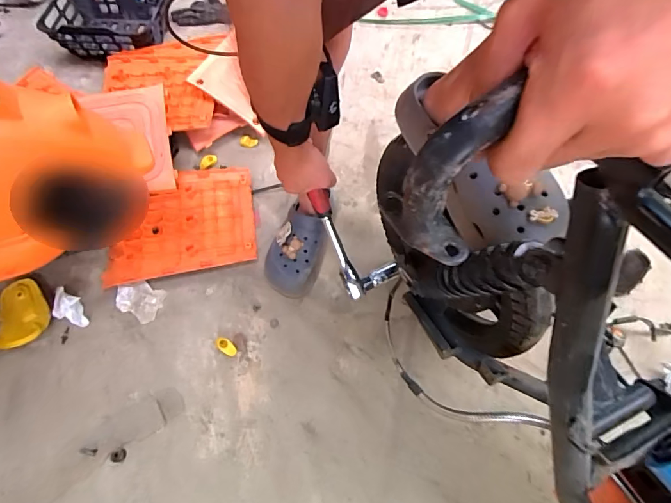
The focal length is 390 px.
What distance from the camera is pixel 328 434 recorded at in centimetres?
69.7

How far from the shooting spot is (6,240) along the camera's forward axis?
0.585 metres

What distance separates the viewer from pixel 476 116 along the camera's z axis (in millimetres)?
158

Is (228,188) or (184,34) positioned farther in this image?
(184,34)

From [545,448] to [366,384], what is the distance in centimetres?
32.2

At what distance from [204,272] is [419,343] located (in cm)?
47.0

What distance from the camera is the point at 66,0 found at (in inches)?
44.91

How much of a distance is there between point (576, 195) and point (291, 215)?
644 mm

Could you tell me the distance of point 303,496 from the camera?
2.125 ft

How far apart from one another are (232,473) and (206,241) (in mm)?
462

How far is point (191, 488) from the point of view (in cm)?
65.2

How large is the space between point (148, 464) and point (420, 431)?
18.82 inches

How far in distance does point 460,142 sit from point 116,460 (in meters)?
0.775

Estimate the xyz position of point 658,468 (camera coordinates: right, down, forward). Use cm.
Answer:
(15.2, 10.3, 19.4)

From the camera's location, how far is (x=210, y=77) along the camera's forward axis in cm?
96.5

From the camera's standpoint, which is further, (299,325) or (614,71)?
(299,325)

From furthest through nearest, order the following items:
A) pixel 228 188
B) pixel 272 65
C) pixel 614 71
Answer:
pixel 228 188, pixel 272 65, pixel 614 71

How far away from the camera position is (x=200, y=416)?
706mm

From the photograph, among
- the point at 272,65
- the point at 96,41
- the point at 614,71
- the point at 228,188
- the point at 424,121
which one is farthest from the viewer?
the point at 96,41

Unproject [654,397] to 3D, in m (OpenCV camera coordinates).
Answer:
(0.366, 0.169, 0.475)

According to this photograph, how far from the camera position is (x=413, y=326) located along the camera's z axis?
2.654 feet

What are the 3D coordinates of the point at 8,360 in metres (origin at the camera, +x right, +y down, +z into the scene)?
(-0.639, 0.213, 0.734)

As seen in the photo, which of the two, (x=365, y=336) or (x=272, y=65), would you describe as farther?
(x=365, y=336)
